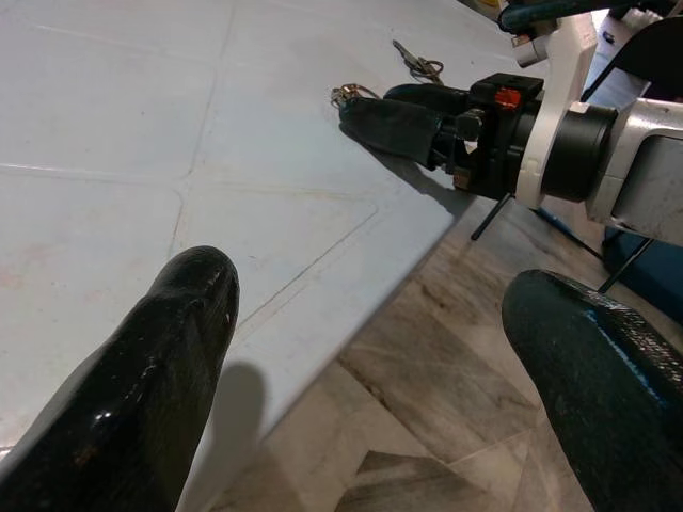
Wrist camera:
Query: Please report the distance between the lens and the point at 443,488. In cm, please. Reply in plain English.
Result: The point at 443,488 is at a depth of 84.1 cm.
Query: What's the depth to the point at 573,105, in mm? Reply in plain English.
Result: The range from the camera to the point at 573,105 is 193 mm.
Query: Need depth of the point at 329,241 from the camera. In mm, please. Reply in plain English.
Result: The camera is separated from the point at 329,241 by 192 mm.
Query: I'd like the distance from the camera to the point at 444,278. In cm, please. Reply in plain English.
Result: In camera coordinates, the point at 444,278 has a depth of 113.9 cm.
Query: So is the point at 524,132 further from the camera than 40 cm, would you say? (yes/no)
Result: no
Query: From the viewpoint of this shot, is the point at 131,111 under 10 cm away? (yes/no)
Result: no
